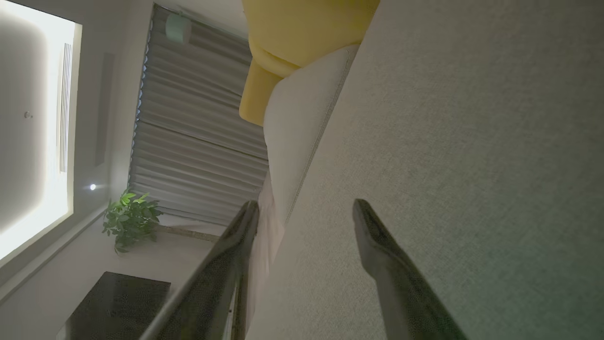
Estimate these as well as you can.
Operator: Find the distance between the point at (59, 118) and the camera.
Robot: The picture puts the point at (59, 118) at a depth of 223 centimetres.
Operator: Is the point at (262, 261) nearer the camera than the point at (506, 265) is? Write 1 for yes and 0 for no.
Robot: 0
Operator: How far does the point at (51, 301) lie from the point of view of this shot?
Robot: The distance between the lens and the point at (51, 301) is 211 centimetres.
Operator: Looking at this photo, what's the depth of the point at (196, 81)?
Robot: The distance between the lens and the point at (196, 81) is 331 centimetres.
